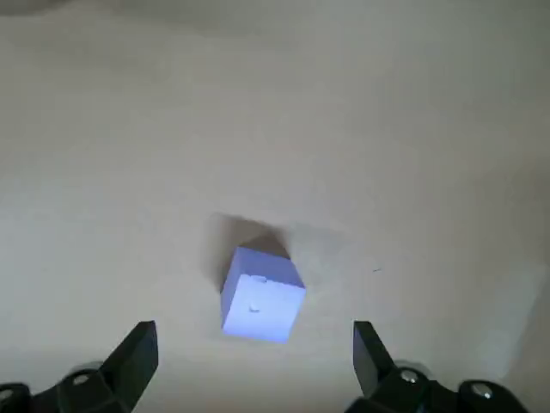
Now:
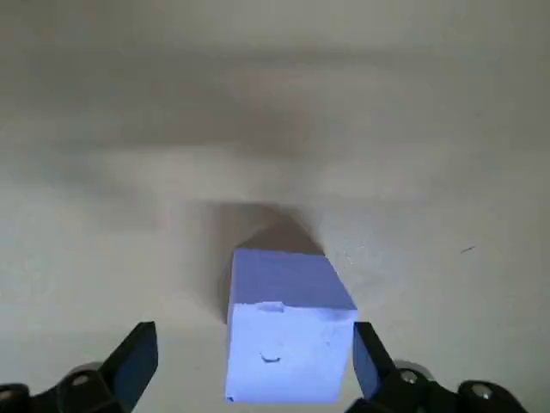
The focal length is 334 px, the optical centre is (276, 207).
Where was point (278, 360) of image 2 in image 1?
[258, 311]
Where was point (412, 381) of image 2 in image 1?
on the gripper
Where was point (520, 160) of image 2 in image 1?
[412, 220]
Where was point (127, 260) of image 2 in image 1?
[166, 243]
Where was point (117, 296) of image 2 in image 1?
[153, 266]
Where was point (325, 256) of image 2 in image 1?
[290, 260]
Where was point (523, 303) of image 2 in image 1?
[408, 310]
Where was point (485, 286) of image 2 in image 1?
[386, 295]
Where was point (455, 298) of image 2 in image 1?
[367, 300]
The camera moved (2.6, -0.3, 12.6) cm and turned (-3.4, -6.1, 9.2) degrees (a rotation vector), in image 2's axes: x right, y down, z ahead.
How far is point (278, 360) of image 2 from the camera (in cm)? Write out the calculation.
In image 1: (258, 311)
Lens distortion: small
With the camera's turn undone = (258, 311) rotated by (3.4, 6.1, -9.2) degrees = (309, 289)
Parallax in y = 289 − 360 = -71 px
Pixels from centre = 289 − 207 = 82 px
Depth = (focal length × move down − pixels from centre × move ahead) / parallax = (334 × (-0.3) − 82 × 12.6) / (-71) = (-100.2 − 1033.2) / (-71) = -1133.4 / (-71) = 16.0 cm
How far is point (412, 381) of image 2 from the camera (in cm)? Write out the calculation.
In image 1: it moves with the camera, so can't triangulate
Estimated depth ≈ 9.3 cm
